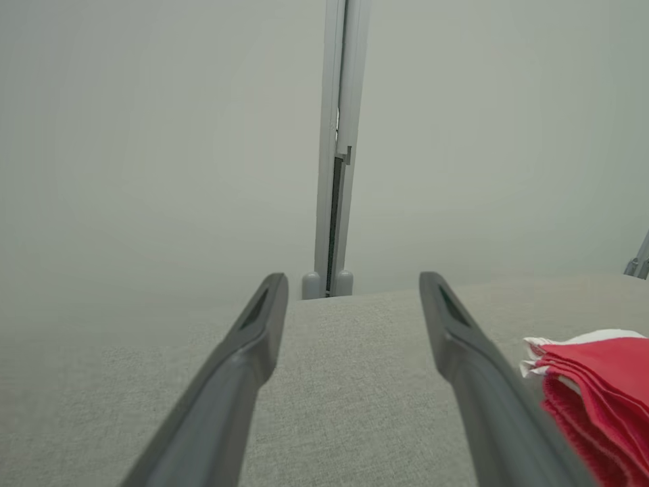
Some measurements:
How far does the spot at 568,181 lie from the point of view of this shot in inches?
30.5 inches
How far are the spot at 635,192 and the spot at 236,219 from each other in inches?
42.1 inches
Is the spot at 370,375 nearer the camera than the spot at 255,139, or is it the reverse?
the spot at 370,375
